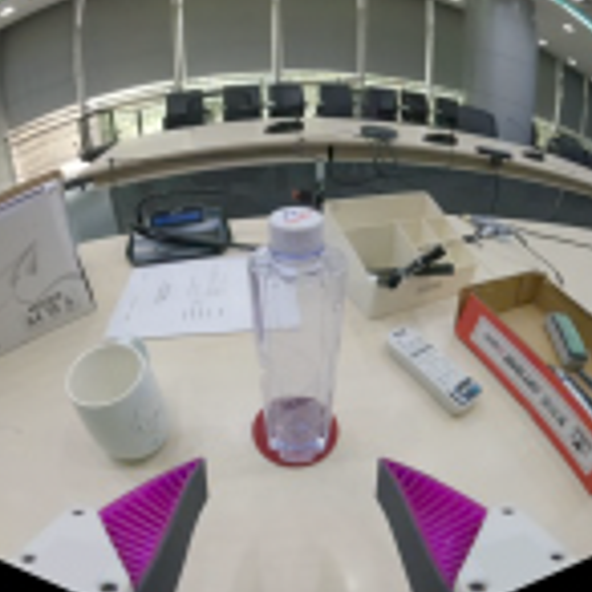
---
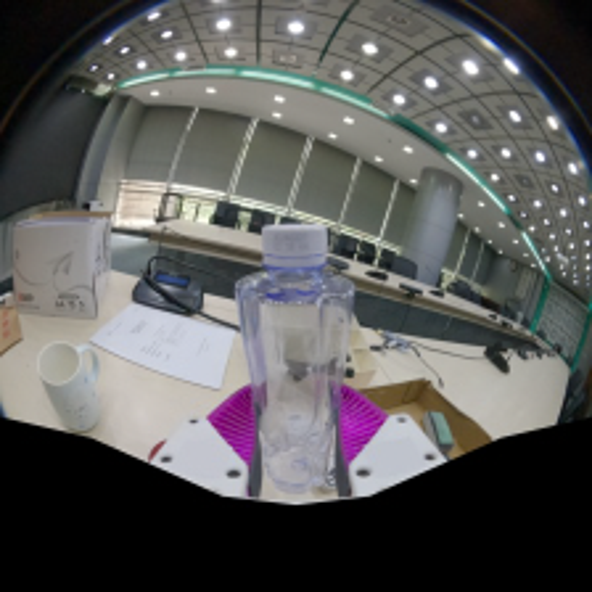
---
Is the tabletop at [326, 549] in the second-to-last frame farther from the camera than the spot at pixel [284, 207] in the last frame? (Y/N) N.
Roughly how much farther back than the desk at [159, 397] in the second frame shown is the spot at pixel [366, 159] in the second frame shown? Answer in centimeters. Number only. 444.2
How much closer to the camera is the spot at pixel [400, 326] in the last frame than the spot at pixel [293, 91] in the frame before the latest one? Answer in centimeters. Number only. 218.9
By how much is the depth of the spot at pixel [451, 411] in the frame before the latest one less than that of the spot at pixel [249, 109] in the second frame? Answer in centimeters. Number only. 296.7
